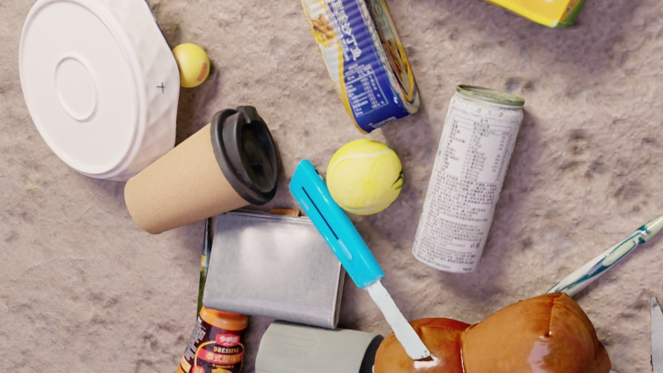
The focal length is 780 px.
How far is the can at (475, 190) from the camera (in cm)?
63.6
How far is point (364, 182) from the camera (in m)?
0.638
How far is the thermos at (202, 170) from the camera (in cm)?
72.3
